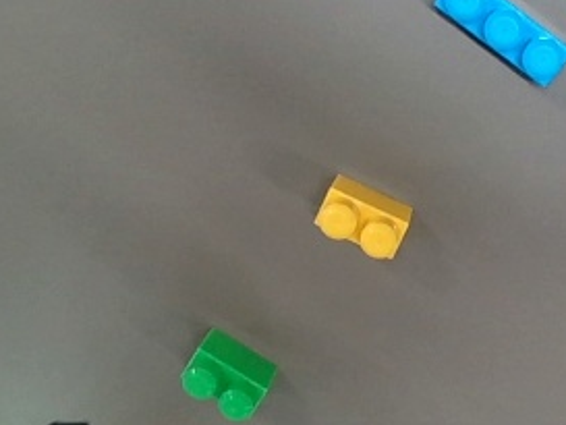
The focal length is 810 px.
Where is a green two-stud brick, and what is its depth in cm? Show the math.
Pixel: (229, 376)
Edge pixels: (192, 354), (264, 399)
Size in the image = sqrt((264 - 192)**2 + (399 - 354)**2) = 85 px
Actual size ~ 6.5 cm
Distance = focal length * actual size / size in the image = 810 * 6.5 / 85 = 61.9 cm
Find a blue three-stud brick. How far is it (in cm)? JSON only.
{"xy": [502, 25], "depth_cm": 52.4}
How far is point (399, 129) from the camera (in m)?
0.60
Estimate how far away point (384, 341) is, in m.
0.64
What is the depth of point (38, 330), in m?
0.67
